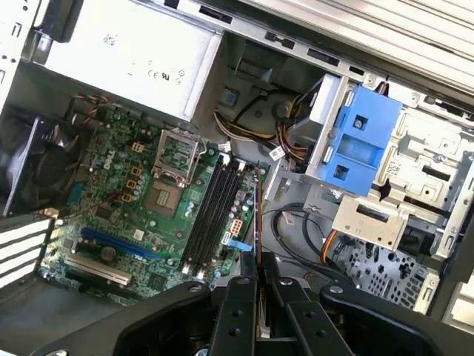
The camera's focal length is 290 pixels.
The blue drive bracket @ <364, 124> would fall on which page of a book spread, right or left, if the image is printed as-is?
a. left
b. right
b
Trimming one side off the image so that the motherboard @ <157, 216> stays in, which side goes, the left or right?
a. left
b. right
b
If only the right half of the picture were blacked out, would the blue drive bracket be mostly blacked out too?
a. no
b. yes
b
